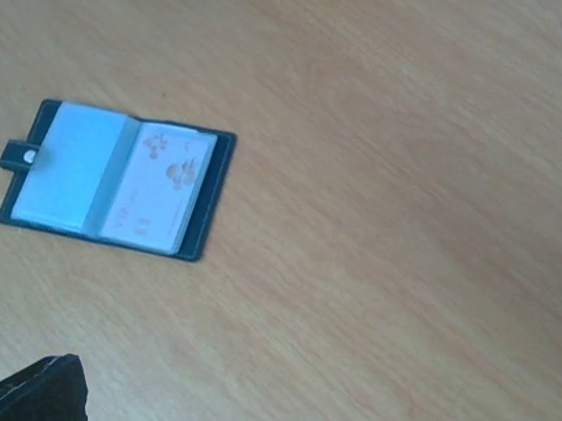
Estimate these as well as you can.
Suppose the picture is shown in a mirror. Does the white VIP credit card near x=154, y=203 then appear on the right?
yes
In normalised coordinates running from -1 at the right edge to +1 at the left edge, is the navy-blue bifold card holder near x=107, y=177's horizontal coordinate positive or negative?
positive
